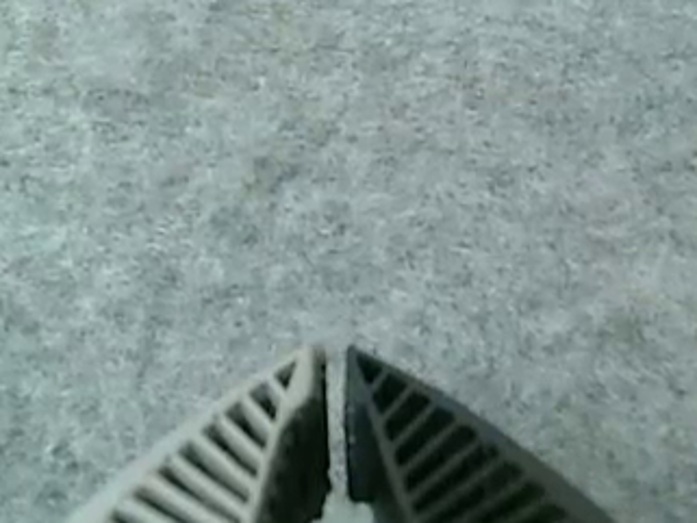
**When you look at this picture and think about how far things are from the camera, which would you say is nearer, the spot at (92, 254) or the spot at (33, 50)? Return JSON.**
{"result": "spot at (92, 254)"}

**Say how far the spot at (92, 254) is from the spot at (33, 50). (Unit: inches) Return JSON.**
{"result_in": 2.7}

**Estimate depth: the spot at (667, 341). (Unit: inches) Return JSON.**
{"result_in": 7.8}

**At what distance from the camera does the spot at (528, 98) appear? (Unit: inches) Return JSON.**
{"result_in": 9.3}

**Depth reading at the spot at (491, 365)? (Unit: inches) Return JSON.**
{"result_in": 7.9}

